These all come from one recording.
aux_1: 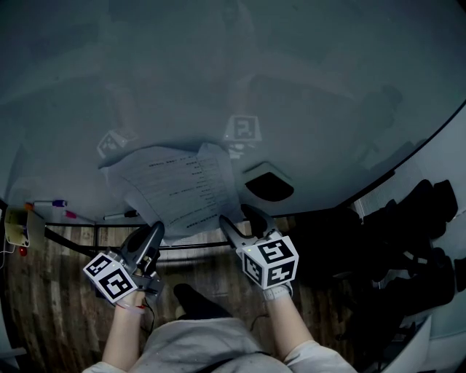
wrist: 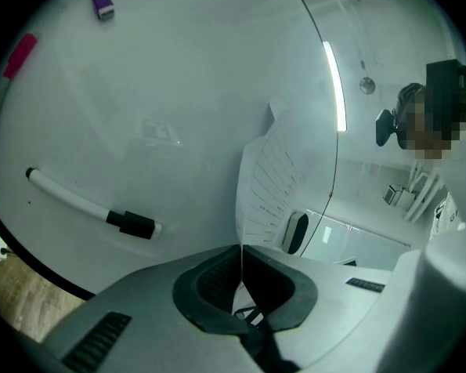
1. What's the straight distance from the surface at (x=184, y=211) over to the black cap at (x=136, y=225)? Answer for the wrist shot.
0.044 m
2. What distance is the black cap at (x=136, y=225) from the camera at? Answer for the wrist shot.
0.081 m
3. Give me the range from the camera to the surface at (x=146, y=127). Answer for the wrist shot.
0.075 m
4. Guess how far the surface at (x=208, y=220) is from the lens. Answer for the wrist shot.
0.128 m
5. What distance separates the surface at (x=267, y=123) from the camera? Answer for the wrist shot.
0.146 m
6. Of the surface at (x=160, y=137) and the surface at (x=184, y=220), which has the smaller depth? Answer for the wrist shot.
the surface at (x=160, y=137)
